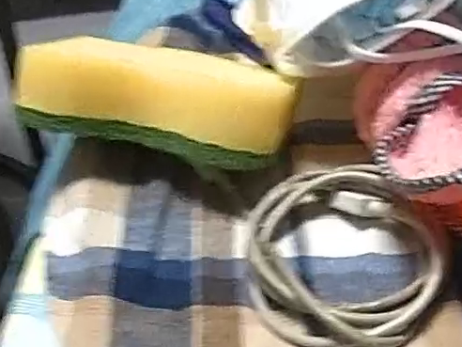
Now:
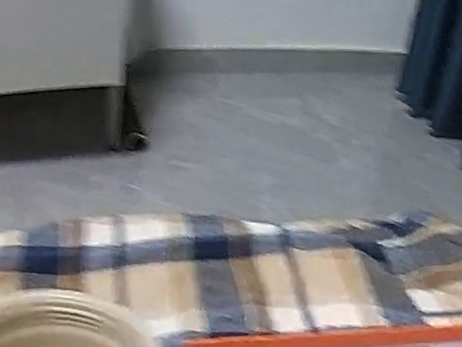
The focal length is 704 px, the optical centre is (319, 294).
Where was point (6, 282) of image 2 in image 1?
out of view
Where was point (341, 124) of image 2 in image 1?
out of view
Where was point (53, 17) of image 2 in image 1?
out of view
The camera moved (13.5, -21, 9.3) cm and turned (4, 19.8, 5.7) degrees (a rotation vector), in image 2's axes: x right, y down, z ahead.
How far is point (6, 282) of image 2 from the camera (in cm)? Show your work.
Match in image 1: out of view, so can't triangulate
Depth by eye ≈ 41.0 cm
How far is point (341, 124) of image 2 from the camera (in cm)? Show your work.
Match in image 1: out of view, so can't triangulate
Depth by eye ≈ 156.3 cm
